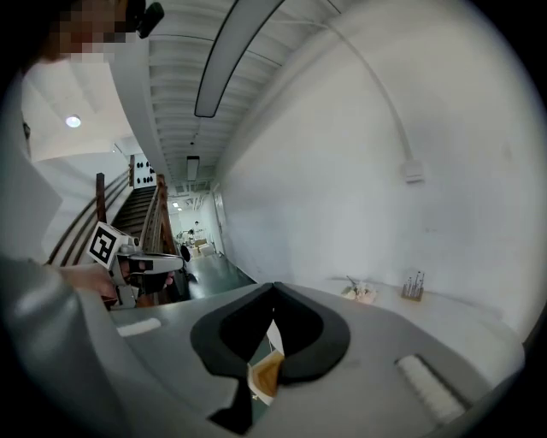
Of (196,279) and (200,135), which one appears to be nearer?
(200,135)

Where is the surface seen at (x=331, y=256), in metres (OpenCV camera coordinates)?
(0.402, 0.272, 0.848)

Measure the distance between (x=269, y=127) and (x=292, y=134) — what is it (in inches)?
14.43

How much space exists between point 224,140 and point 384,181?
2439 millimetres

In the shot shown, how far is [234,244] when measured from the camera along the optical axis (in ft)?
8.943

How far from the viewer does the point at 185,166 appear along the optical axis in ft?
8.363

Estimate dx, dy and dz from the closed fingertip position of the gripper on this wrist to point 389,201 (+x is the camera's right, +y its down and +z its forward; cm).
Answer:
(57.3, -13.3, 40.3)

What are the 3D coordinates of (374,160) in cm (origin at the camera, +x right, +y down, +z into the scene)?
(51.2, -29.2, 52.9)

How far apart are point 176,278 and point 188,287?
0.803 metres

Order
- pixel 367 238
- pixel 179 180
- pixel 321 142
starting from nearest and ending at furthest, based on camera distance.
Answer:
1. pixel 367 238
2. pixel 321 142
3. pixel 179 180

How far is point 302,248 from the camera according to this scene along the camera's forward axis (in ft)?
3.533

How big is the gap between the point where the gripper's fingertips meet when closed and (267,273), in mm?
1755

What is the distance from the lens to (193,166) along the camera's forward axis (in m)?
2.044

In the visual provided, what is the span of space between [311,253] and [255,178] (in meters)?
1.051

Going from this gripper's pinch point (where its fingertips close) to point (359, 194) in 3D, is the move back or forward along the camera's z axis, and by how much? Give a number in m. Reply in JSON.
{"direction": "forward", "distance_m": 0.528}

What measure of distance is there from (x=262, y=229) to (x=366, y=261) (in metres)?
1.163

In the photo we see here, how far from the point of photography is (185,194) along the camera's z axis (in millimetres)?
3843

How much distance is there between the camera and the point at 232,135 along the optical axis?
1.905m

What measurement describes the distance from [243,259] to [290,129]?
7.485 ft

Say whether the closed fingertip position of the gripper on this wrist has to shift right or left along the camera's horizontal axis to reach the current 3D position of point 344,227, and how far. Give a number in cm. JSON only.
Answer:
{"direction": "right", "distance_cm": 44.4}

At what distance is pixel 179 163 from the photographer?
7.603 feet

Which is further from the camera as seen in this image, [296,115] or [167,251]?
[167,251]

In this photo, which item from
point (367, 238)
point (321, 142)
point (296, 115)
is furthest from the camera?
point (296, 115)

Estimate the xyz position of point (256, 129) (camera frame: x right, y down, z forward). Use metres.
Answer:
(-0.200, -1.020, 1.323)

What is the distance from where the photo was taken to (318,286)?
0.735 metres

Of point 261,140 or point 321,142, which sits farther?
point 261,140

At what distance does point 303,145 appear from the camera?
872mm
